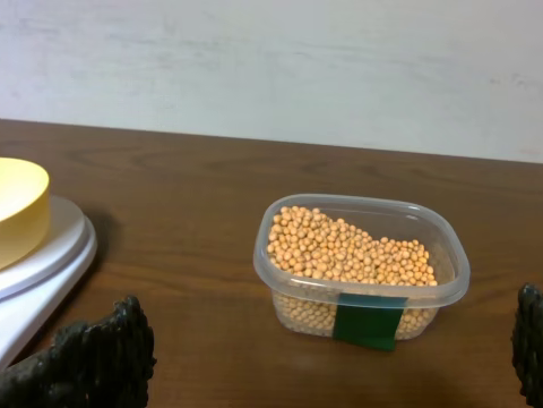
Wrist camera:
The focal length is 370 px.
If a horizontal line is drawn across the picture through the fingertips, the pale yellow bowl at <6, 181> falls above it.
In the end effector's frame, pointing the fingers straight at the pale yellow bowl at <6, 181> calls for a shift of 0.271 m to the left and 0.041 m down.
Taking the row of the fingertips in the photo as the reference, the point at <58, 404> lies below it.
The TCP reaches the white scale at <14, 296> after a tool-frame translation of 0.229 m to the left, 0.103 m down and 0.141 m forward.
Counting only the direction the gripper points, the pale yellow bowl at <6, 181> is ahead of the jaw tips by 0.214 m.
